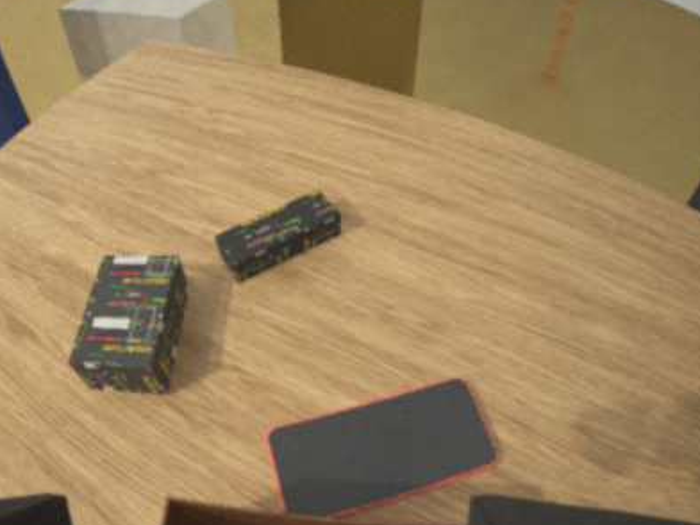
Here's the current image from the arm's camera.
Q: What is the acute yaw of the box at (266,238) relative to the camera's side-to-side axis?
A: About 34°
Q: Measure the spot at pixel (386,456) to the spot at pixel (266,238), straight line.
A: About 19.2 centimetres
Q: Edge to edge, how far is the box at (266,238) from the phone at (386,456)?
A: About 12.8 centimetres
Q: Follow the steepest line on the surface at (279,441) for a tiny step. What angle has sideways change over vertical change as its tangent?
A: About 89°
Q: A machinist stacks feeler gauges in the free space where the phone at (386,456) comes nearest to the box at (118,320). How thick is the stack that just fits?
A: About 8.0 centimetres
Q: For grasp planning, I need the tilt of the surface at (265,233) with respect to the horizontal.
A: About 0°
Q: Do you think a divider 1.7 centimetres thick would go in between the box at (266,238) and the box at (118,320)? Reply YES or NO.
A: YES
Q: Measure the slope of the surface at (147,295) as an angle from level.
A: About 0°
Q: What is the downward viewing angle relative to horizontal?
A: About 51°
